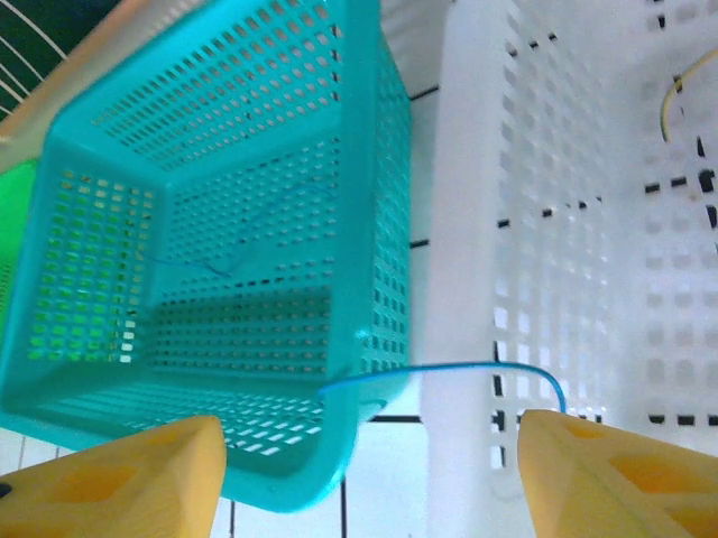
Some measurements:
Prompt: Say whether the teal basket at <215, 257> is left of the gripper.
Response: yes

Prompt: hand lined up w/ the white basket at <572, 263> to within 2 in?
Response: no

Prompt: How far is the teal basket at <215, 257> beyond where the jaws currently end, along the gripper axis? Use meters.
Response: roughly 0.277 m

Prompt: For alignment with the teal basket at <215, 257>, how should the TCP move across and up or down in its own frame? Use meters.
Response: left: 0.125 m, then down: 0.084 m

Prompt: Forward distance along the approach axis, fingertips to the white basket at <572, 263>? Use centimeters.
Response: roughly 8.9 cm

